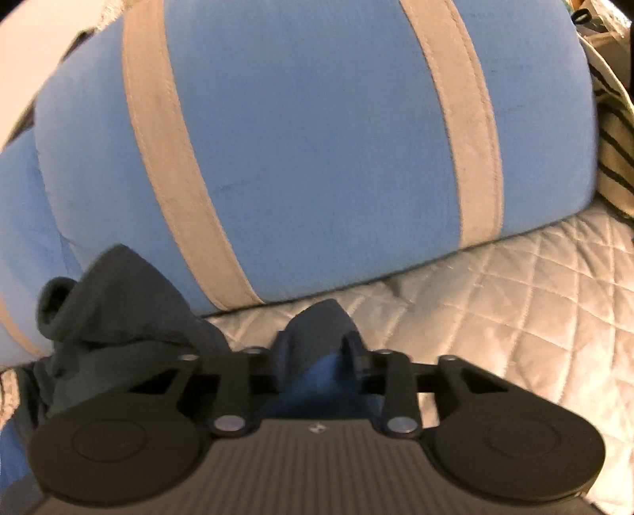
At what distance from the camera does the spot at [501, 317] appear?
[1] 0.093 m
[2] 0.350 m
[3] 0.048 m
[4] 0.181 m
[4] 0.181 m
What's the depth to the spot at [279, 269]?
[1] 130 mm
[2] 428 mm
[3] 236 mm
[3] 236 mm
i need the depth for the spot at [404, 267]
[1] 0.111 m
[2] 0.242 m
[2] 0.242 m
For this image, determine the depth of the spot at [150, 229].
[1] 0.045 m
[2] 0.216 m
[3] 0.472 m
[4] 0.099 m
[2] 0.216 m
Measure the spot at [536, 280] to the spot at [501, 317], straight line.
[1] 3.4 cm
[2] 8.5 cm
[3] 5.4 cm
[3] 5.4 cm
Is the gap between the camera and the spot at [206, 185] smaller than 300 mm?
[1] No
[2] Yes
[2] Yes
